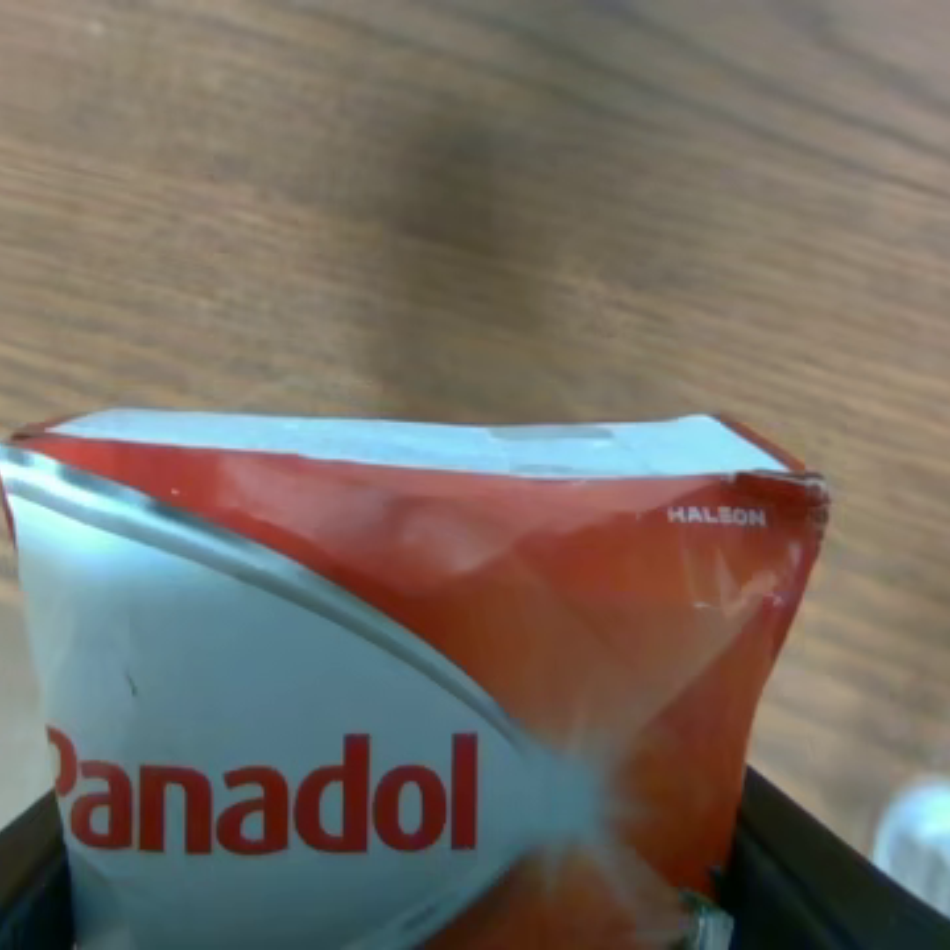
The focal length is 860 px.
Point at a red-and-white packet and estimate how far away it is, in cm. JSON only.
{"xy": [410, 634], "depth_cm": 6.9}
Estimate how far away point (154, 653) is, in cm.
6.7
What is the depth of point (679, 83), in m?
0.266
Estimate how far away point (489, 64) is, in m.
0.267
